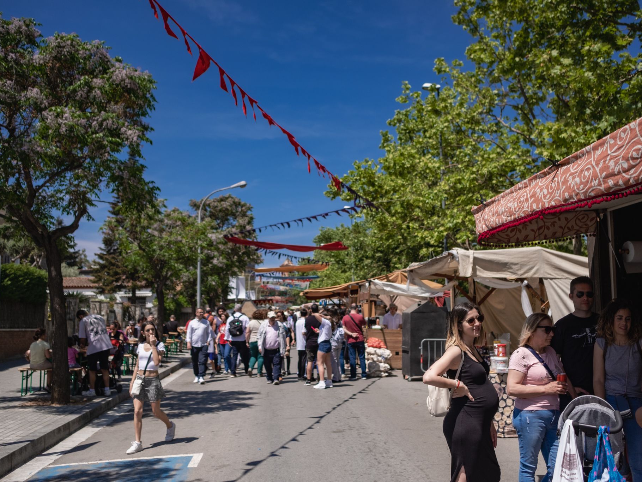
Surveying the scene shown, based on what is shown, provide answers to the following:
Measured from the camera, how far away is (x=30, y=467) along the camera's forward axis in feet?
22.5

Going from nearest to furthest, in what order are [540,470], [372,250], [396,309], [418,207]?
1. [540,470]
2. [396,309]
3. [418,207]
4. [372,250]

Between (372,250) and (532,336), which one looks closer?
(532,336)

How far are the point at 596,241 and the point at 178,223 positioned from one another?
88.1 ft

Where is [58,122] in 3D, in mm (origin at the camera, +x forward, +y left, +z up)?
(9856, 4349, 1967)

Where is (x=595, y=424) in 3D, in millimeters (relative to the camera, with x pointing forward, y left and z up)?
(3796, -1790, -1195)

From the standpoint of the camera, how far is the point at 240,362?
20484mm

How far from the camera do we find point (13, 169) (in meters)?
9.85

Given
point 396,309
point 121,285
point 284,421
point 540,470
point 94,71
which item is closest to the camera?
point 540,470

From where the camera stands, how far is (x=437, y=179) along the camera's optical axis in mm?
22705

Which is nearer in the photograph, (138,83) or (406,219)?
(138,83)

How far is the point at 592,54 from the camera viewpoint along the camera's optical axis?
36.9ft

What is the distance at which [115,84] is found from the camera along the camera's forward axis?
10754 millimetres

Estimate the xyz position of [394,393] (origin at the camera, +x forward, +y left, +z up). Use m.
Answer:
(12.13, -1.52, -3.15)

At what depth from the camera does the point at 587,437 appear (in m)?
3.82

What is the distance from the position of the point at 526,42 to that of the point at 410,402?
866 centimetres

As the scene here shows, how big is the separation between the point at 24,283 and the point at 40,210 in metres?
11.8

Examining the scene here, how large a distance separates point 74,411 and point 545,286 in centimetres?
904

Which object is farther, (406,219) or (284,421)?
(406,219)

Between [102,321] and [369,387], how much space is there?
230 inches

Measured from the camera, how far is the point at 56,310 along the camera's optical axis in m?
10.5

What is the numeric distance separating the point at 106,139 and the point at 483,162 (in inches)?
502

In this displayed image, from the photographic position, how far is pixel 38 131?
9920 millimetres
